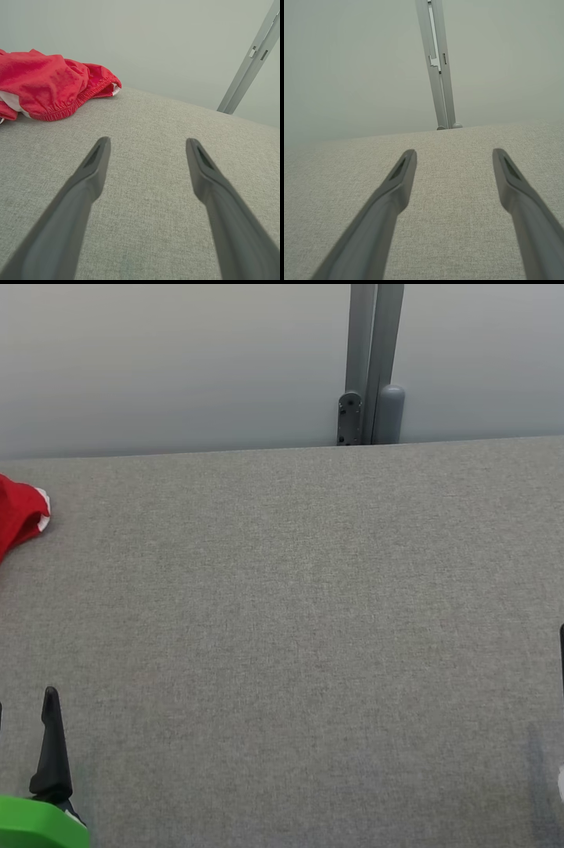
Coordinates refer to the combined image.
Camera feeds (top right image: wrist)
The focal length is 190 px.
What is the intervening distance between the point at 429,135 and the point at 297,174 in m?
0.272

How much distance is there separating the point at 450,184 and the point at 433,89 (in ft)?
1.626

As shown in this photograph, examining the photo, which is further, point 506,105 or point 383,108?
point 383,108

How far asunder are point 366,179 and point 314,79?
0.611 m

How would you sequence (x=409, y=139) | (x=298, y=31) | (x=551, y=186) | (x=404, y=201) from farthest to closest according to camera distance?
(x=298, y=31) → (x=409, y=139) → (x=551, y=186) → (x=404, y=201)

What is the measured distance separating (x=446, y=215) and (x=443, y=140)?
194mm

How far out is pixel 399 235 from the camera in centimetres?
23.2

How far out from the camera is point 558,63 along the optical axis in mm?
589

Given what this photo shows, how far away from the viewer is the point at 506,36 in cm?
58.3

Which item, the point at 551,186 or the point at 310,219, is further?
the point at 310,219

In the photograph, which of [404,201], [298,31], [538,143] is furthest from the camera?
[298,31]

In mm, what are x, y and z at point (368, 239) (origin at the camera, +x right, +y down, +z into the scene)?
(-18, 32, 64)

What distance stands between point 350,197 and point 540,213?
291 mm

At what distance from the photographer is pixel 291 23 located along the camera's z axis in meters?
0.674

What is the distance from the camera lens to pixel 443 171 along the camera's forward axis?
0.314 m

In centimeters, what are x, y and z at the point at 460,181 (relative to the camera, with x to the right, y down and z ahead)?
(5.5, 6.3, 28.6)

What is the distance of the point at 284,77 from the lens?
78.2 centimetres

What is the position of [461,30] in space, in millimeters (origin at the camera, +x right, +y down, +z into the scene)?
(120, -354, 601)

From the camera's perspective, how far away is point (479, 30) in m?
0.590

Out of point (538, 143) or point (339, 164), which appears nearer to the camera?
point (538, 143)

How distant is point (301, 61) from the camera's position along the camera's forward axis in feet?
2.425

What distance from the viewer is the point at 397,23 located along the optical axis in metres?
0.620

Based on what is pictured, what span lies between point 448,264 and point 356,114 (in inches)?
28.51
